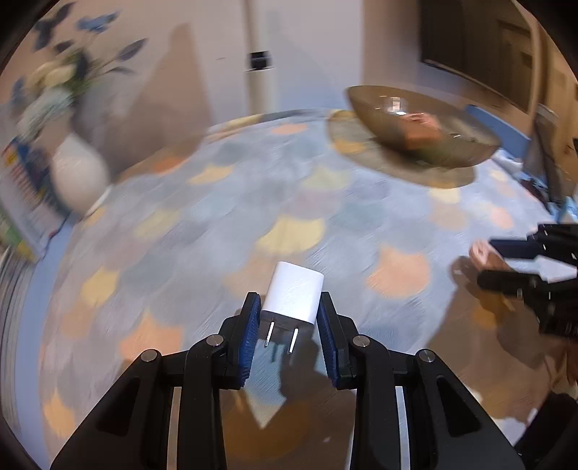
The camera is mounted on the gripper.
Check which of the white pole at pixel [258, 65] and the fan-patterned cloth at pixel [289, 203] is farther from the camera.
the white pole

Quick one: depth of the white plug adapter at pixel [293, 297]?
approximately 4.0 inches

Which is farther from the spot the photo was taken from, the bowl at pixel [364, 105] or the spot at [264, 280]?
the bowl at pixel [364, 105]

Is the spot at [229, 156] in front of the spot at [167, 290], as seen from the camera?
nope

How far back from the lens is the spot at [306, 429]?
approximately 3.5 inches

